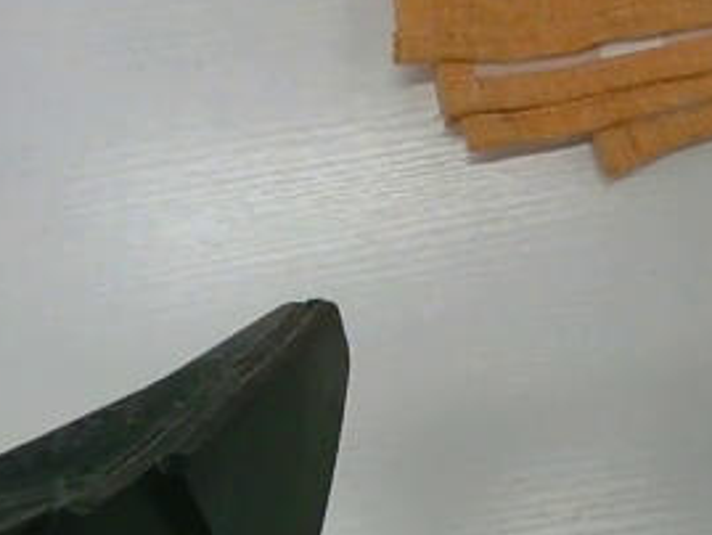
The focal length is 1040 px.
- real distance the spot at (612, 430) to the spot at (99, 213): 217 mm.
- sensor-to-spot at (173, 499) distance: 92 mm.
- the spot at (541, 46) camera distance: 392 mm.
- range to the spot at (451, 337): 409 mm.
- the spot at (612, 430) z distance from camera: 401 mm.
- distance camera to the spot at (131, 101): 425 mm.
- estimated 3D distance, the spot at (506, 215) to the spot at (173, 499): 326 mm.
